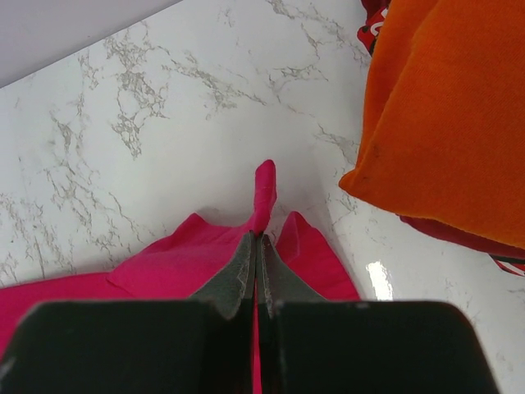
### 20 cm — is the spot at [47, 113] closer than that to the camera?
No

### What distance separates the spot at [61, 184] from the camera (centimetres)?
It's about 35.4 cm away.

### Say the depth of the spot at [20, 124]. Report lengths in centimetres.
Depth: 37.1 cm.

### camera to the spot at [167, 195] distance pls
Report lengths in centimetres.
Somewhere near 32.1 cm.

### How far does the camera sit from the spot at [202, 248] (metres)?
Its depth is about 0.286 m.

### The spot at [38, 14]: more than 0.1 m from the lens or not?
Yes

